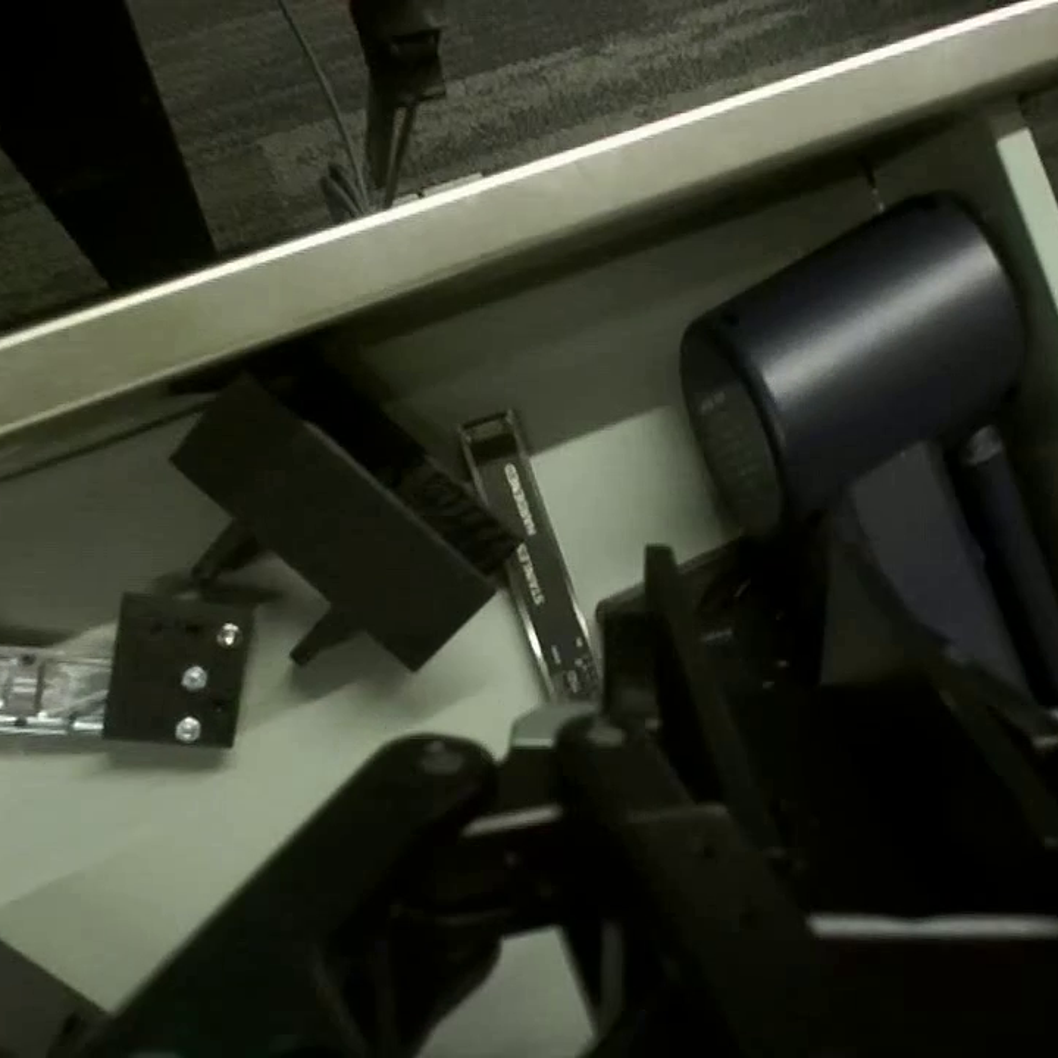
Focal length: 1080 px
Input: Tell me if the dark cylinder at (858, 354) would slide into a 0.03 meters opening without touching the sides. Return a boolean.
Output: False
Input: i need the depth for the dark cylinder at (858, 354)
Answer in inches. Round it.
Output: The dark cylinder at (858, 354) is at a depth of 10 inches.
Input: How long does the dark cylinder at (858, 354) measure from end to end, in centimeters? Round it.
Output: Measured along its longest side, the dark cylinder at (858, 354) is about 9 centimeters.
